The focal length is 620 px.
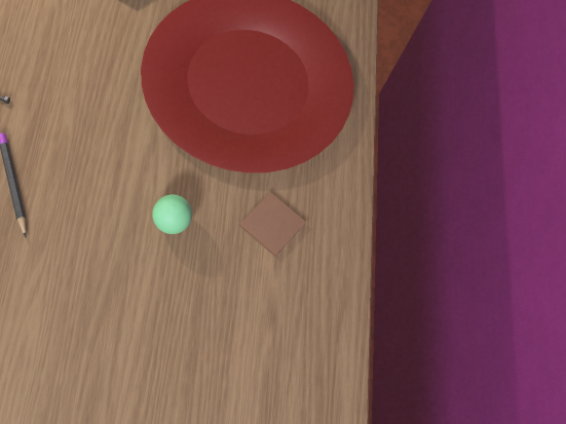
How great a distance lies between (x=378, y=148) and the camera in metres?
1.719

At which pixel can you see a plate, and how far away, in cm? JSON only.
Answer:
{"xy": [247, 80], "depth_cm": 76.7}

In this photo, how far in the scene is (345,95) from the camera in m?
0.770

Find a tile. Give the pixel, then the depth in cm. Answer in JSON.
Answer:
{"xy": [272, 224], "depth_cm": 70.3}

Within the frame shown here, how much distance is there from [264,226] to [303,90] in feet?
0.618

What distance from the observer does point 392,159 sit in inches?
61.66

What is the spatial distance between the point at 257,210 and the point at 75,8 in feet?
1.138

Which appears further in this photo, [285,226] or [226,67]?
[226,67]

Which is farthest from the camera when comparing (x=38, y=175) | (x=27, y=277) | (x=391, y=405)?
(x=391, y=405)

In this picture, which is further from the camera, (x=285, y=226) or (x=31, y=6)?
(x=31, y=6)

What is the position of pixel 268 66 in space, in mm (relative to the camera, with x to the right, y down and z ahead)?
(-18, -183, 779)

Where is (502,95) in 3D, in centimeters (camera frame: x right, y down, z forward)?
(35.0, -18.5, 100.0)

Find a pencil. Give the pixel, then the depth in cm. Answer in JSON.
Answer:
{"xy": [12, 181], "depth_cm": 67.0}

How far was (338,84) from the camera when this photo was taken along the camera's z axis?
776 millimetres

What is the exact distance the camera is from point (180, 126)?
721 mm

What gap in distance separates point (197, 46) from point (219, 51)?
1.08 inches

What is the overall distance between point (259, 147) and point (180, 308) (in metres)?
0.209

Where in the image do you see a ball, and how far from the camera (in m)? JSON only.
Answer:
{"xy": [172, 214], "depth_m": 0.651}

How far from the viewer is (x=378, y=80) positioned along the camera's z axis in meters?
1.807

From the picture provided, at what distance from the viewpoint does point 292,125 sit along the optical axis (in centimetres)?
75.2

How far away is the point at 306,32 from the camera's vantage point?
0.798 m
